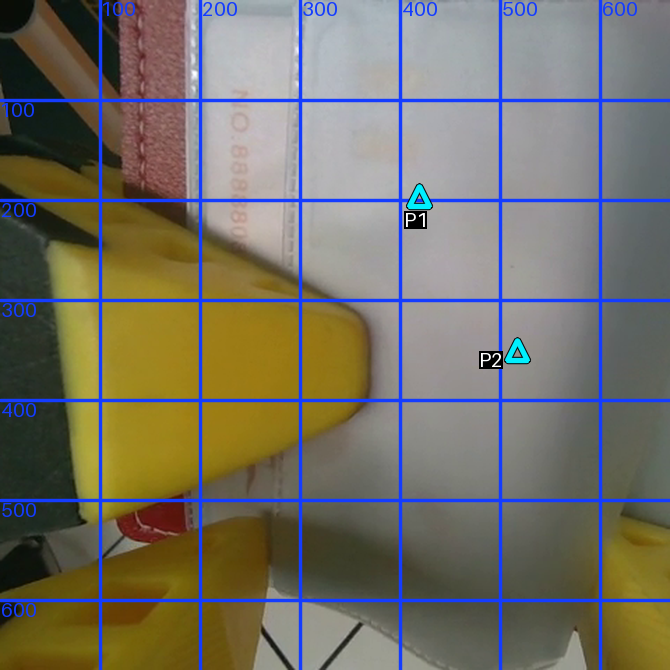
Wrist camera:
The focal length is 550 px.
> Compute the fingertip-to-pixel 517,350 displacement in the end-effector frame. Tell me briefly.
0.012 meters right, 0.040 meters up and 0.006 meters back in the gripper frame.
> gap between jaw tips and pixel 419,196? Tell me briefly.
0.058 meters from the fingertips.
